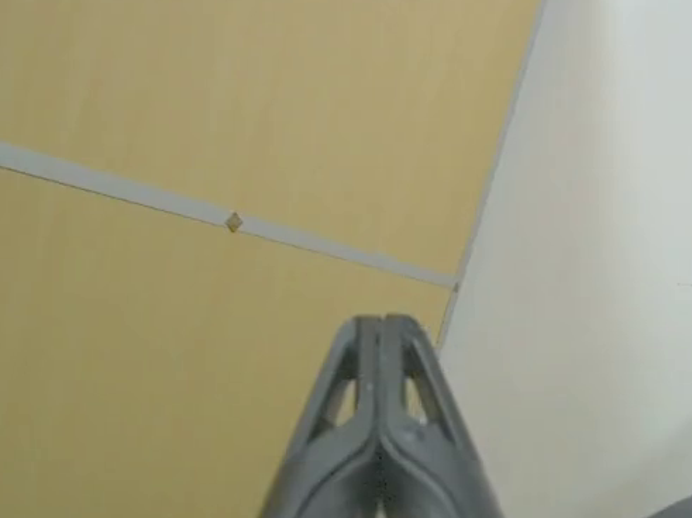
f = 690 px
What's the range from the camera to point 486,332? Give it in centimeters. 109.4 centimeters.
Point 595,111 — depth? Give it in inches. 41.1 inches.
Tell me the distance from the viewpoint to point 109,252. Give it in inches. 25.0 inches.
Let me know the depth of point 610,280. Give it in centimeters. 99.4 centimeters.
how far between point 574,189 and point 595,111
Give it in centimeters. 12.2 centimeters.
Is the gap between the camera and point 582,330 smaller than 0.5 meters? Nope.
